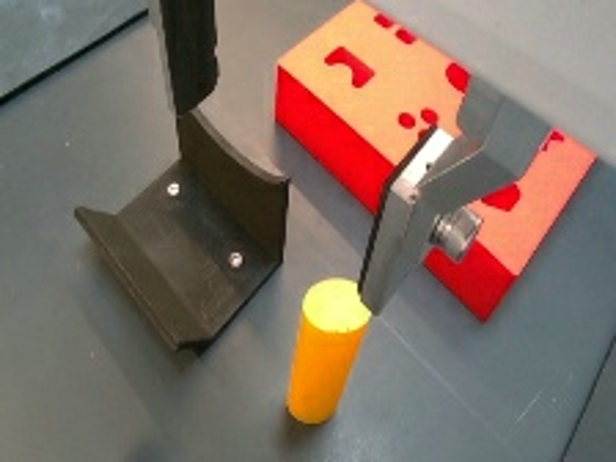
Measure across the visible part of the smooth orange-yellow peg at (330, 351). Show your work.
Physical size ≈ 3.0 cm
Opposite edges: (298, 346), (355, 356)
Apparent size = √((355 - 298)² + (356 - 346)²) = 58 px
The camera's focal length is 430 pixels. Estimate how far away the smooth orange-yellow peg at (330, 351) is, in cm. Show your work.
Distance from the camera = focal length · physical size / apparent size = 430 · 3.0 / 58 = 22.2 cm
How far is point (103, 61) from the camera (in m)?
0.45
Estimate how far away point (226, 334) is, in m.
0.32
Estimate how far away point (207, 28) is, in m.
0.16
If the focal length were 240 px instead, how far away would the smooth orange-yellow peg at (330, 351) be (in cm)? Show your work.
Distance from the camera = focal length · physical size / apparent size = 240 · 3.0 / 58 = 12.4 cm
